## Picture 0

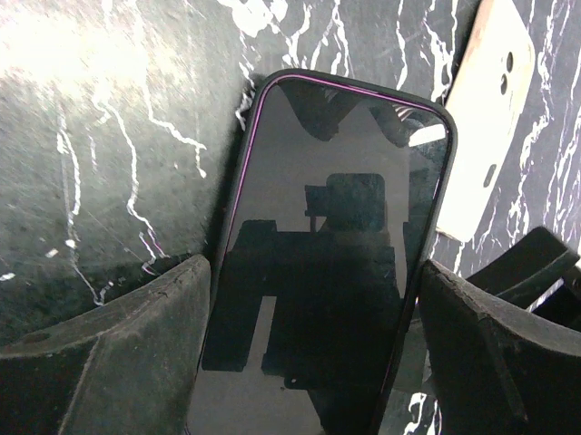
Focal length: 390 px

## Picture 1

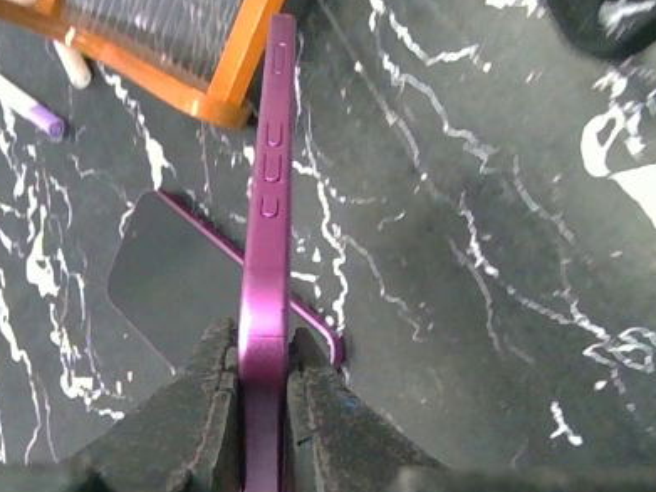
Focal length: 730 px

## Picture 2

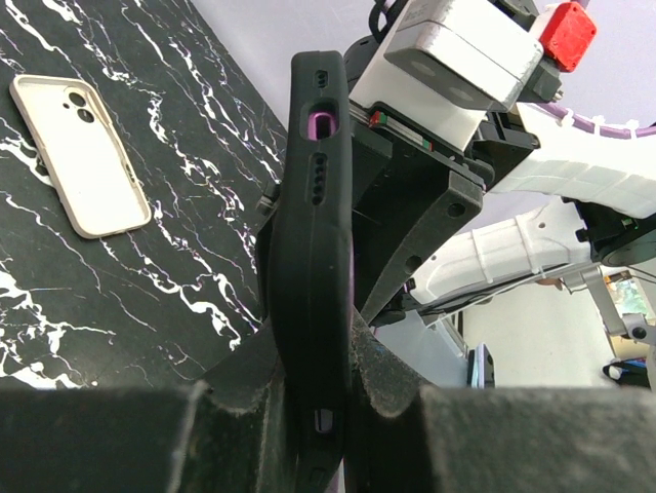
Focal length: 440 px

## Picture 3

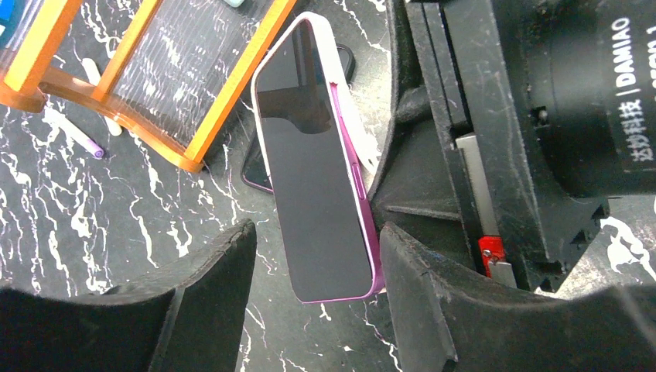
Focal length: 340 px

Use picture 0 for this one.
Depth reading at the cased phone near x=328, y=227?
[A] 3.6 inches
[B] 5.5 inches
B
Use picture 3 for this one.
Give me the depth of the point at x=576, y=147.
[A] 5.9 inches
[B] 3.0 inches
B
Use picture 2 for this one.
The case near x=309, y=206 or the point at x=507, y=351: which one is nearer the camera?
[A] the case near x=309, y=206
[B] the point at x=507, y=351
A
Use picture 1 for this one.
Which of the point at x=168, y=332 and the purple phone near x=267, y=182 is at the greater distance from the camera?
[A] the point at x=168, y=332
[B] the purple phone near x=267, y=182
A
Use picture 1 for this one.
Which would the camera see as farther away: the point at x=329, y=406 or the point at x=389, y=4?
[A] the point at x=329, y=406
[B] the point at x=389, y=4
B
